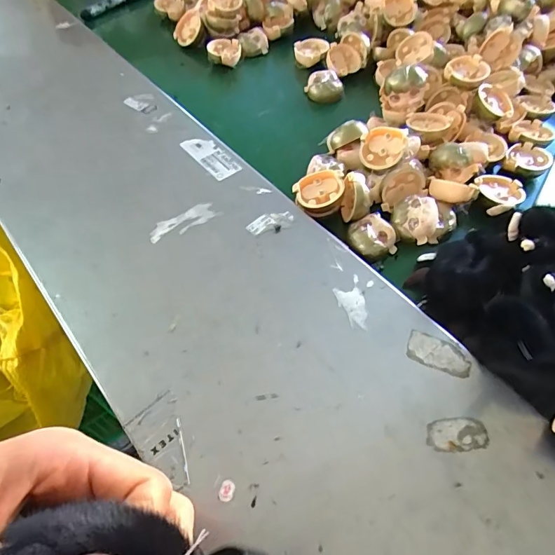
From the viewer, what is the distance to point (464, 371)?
32.4cm

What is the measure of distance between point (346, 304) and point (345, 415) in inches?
3.73

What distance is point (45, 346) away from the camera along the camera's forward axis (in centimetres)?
51.5

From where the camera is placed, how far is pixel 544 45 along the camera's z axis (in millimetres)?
573

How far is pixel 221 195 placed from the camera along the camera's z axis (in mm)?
429

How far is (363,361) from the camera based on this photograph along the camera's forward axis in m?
0.328

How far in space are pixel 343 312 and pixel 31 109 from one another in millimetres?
447

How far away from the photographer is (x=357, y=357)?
33.0 centimetres

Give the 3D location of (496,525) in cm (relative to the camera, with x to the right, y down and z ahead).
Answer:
(13.8, 15.6, 26.4)

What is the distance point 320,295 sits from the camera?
0.361 meters

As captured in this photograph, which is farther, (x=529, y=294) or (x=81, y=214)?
(x=81, y=214)

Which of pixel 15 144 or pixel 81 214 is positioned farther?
pixel 15 144

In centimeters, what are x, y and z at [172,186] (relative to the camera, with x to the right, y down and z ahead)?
(-11.0, -9.5, 43.5)

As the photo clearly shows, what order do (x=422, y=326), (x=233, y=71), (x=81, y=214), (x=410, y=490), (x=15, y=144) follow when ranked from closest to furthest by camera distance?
1. (x=410, y=490)
2. (x=422, y=326)
3. (x=81, y=214)
4. (x=15, y=144)
5. (x=233, y=71)

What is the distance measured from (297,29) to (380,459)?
2.117 feet

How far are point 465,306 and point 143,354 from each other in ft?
0.881

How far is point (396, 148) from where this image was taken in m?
0.443

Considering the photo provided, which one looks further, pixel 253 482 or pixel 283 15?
pixel 283 15

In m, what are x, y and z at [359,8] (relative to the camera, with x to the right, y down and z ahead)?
(0.128, -0.424, 0.658)

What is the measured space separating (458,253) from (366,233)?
0.087 m

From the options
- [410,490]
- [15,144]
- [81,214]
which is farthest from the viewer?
[15,144]

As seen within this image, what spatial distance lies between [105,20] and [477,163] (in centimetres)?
64.8

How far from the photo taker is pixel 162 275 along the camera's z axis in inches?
14.77
